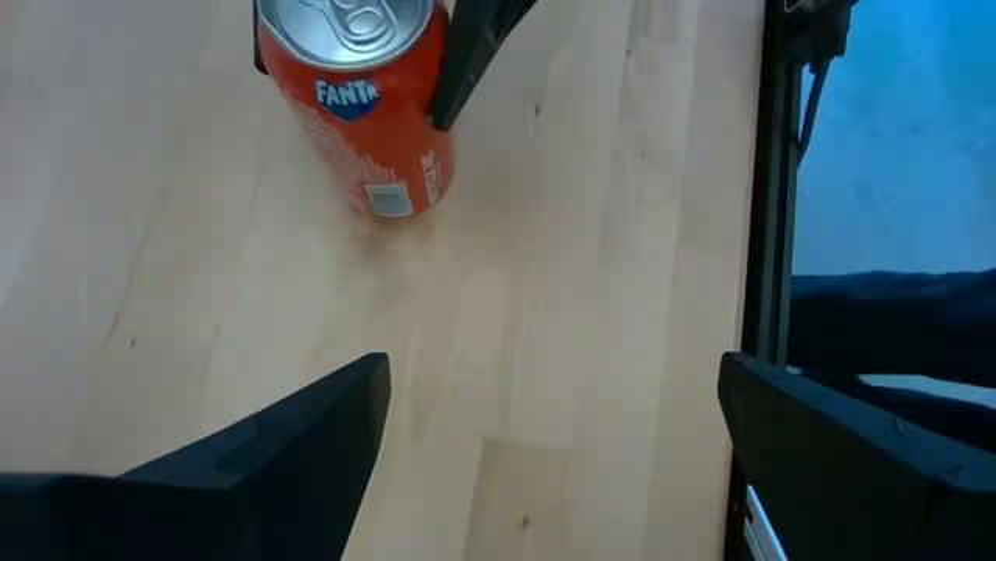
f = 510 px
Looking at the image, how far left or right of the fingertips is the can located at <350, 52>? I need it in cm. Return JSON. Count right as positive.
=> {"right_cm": -5.8}
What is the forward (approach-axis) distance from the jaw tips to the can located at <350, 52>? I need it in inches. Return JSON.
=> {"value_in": 2.9}
